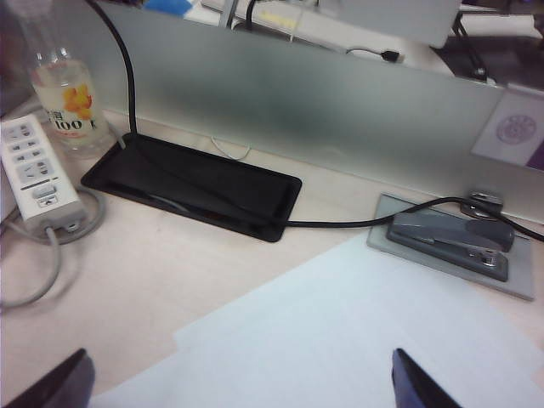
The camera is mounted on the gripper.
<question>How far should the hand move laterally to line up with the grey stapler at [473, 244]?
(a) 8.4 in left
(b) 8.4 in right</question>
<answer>(b) 8.4 in right</answer>
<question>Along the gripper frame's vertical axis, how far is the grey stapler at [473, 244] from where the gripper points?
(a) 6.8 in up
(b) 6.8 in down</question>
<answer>(b) 6.8 in down</answer>
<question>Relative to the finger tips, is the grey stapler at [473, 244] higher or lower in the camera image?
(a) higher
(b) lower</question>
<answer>(a) higher</answer>
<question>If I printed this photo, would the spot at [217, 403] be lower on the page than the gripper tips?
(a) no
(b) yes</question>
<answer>(b) yes</answer>
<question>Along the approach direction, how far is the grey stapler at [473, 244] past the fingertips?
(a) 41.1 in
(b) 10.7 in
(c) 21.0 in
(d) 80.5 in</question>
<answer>(b) 10.7 in</answer>
